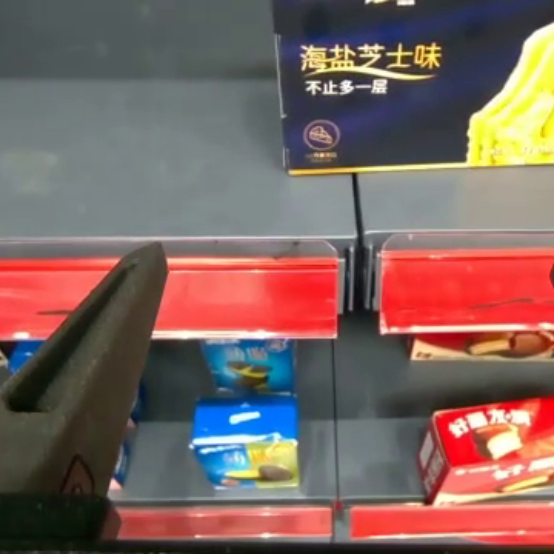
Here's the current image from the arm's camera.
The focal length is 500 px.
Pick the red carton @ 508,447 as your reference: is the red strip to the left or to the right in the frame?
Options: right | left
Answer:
left
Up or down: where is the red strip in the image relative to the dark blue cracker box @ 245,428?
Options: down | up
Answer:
up
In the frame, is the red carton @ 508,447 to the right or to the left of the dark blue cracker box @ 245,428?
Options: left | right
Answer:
right
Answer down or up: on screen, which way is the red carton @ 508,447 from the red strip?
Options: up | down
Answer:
down
